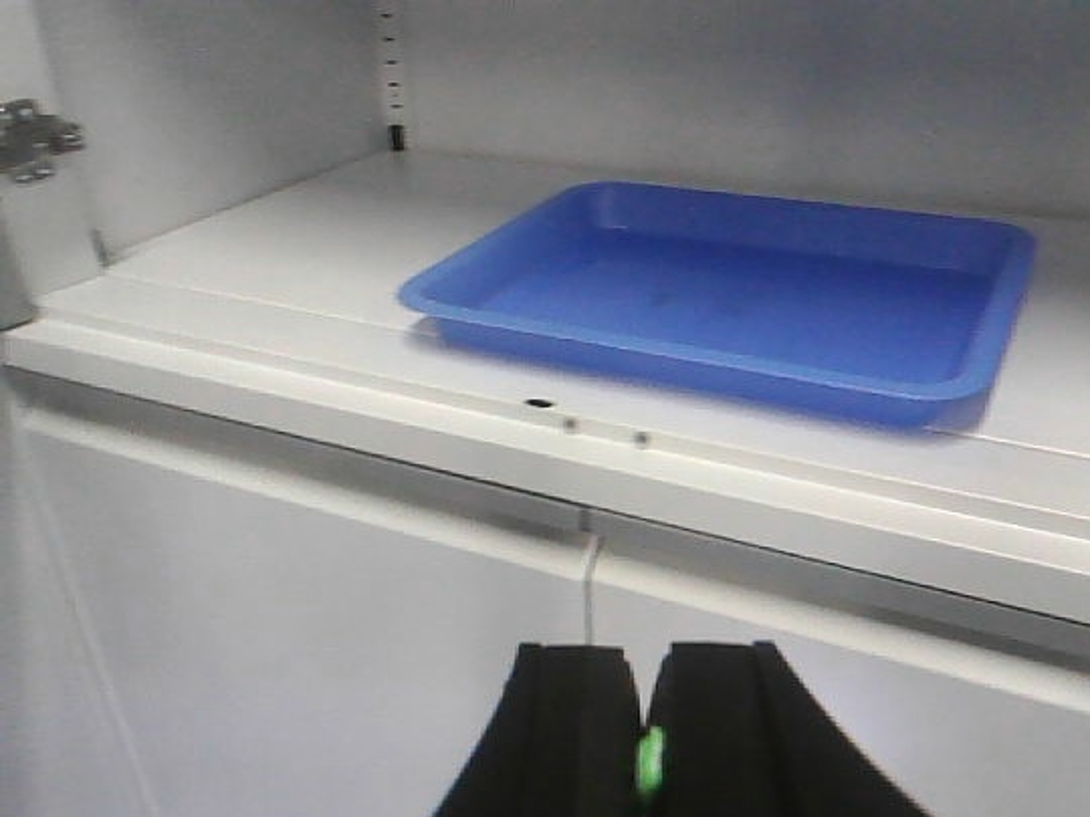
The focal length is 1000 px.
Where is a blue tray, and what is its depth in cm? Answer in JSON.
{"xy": [725, 303], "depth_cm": 61.2}
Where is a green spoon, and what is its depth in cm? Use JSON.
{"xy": [652, 761], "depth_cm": 9.7}
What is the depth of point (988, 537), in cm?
41.1
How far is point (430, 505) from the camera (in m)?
0.542
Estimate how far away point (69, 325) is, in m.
0.622
